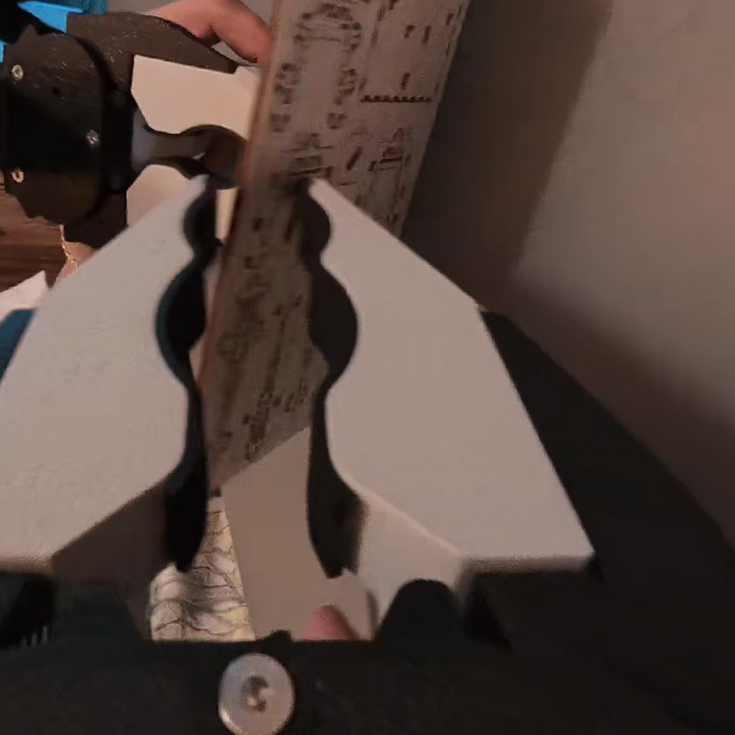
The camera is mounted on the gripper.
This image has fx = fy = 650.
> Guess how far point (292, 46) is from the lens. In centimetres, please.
~12.0 centimetres
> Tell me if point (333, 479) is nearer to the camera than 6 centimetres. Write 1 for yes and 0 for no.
0
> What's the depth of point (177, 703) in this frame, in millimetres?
~53 millimetres
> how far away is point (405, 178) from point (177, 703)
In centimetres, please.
~16.6 centimetres
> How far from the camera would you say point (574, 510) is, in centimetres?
~7.7 centimetres
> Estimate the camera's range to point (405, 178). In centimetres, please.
~19.5 centimetres
